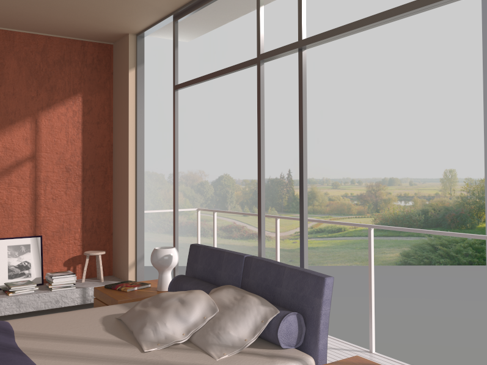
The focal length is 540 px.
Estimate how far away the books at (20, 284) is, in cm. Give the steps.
Edges: (4, 286), (35, 283)
Actual span ≈ 32.7 cm
Apparent span = sqrt((35 - 4)^2 + (286 - 283)^2) = 31 px
Depth = focal length * actual span / apparent span = 540 * 32.7 / 31 = 569.6 cm
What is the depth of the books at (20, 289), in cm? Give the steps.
Edges: (3, 291), (38, 287)
Actual span ≈ 37.9 cm
Apparent span = sqrt((38 - 3)^2 + (291 - 287)^2) = 35 px
Depth = focal length * actual span / apparent span = 540 * 37.9 / 35 = 584.7 cm
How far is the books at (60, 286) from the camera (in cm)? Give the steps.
Edges: (46, 285), (75, 285)
Actual span ≈ 32.7 cm
Apparent span = 75 - 46 = 29 px
Depth = focal length * actual span / apparent span = 540 * 32.7 / 29 = 608.9 cm
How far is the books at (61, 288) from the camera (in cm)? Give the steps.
Edges: (47, 287), (75, 287)
Actual span ≈ 31.0 cm
Apparent span = 75 - 47 = 28 px
Depth = focal length * actual span / apparent span = 540 * 31.0 / 28 = 597.9 cm
